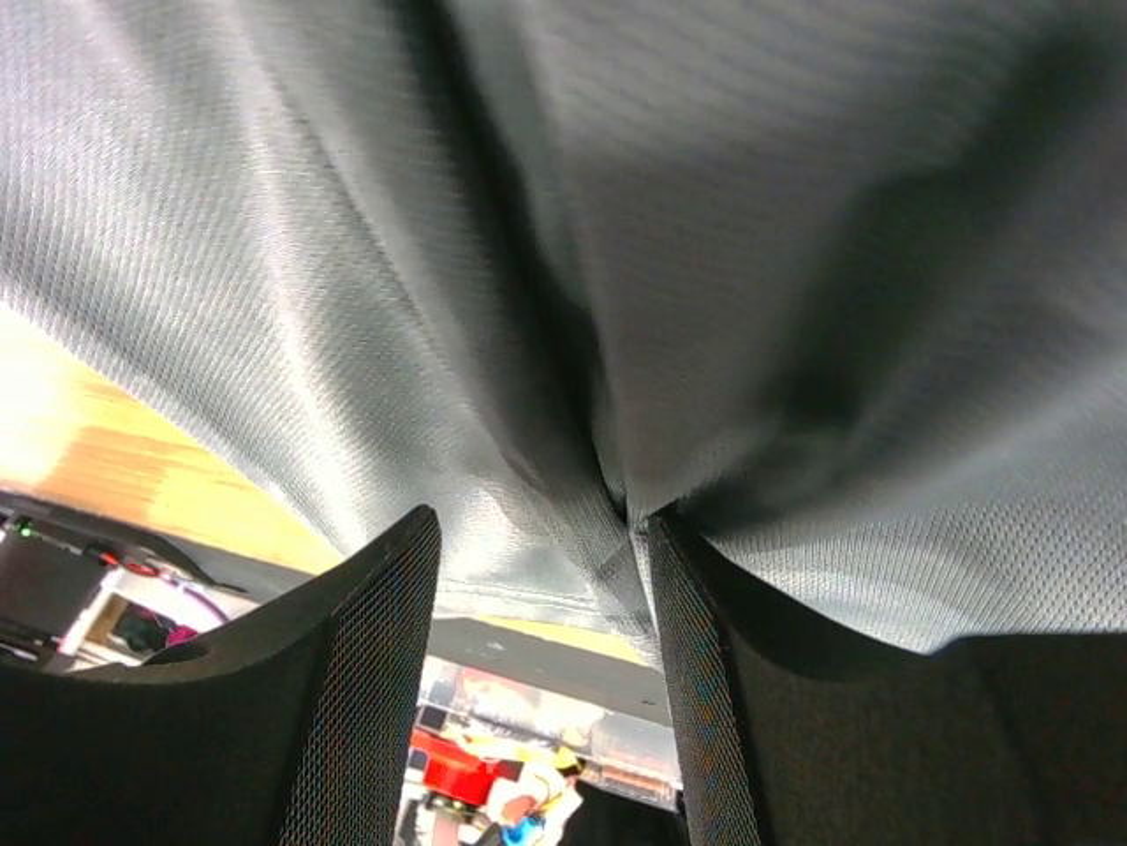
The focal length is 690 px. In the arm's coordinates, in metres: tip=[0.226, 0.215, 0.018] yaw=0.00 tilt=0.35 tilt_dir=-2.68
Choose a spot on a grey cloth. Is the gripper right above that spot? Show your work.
Grey cloth: at (812, 316)
Where the gripper would land: (552, 483)
Gap right in the picture ≈ 0.038 m
Gap up in the picture ≈ 0.061 m
Picture right, in the arm's axes = (cos(yaw), sin(yaw)) = (cos(0.00), sin(0.00)) = (1.000, 0.000)
Picture up, in the arm's axes = (-sin(yaw), cos(yaw)) = (0.000, 1.000)
Move = gap right × picture right + gap up × picture up = 0.038 × (1.000, 0.000) + 0.061 × (0.000, 1.000) = (0.038, 0.061) m
New position = tip + move = (0.226, 0.215) + (0.038, 0.061) = (0.264, 0.276) m
Length of the move = √(0.038² + 0.061²) = 0.072 m
Lined up (within 0.02 m)? 0.072 ≥ 0.02, so no
